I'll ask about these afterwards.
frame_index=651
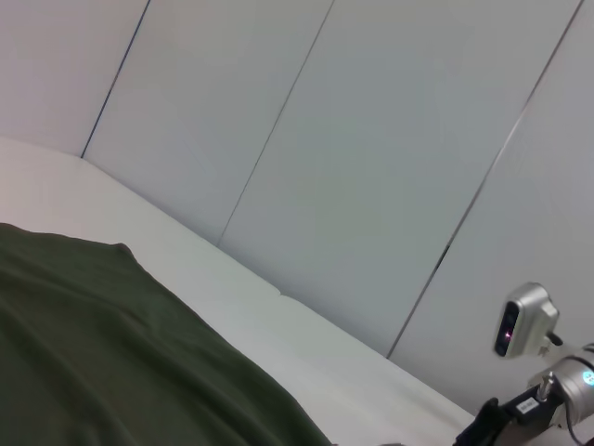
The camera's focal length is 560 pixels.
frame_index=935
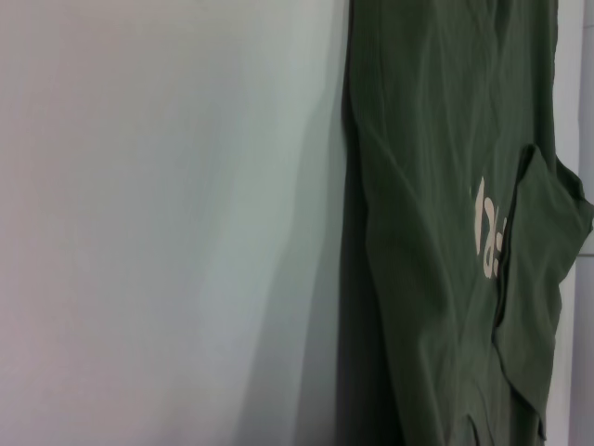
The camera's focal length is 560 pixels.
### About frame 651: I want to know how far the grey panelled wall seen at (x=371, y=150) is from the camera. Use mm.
951 mm

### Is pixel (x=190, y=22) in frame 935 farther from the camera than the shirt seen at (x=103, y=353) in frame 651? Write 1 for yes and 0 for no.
0

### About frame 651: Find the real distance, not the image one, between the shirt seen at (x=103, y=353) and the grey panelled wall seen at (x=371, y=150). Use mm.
604 mm

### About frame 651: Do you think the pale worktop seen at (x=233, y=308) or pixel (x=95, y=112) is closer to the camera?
the pale worktop seen at (x=233, y=308)

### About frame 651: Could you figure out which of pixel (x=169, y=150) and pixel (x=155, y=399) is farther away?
pixel (x=169, y=150)

